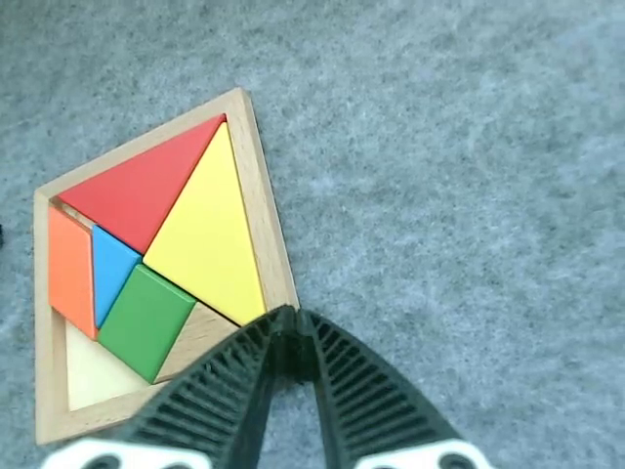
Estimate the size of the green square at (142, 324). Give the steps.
Physical size: about 3.4 cm
Edge pixels: (124, 360), (166, 280)
Apparent size = sqrt((166 - 124)^2 + (360 - 280)^2) = 90 px
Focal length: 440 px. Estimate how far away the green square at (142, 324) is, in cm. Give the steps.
Distance from the camera = focal length * physical size / apparent size = 440 * 3.4 / 90 = 16.6 cm
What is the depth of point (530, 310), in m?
0.134
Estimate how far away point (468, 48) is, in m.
0.166
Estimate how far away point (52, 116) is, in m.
0.241
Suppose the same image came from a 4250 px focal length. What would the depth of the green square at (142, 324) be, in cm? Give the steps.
Distance from the camera = focal length * physical size / apparent size = 4250 * 3.4 / 90 = 160.6 cm
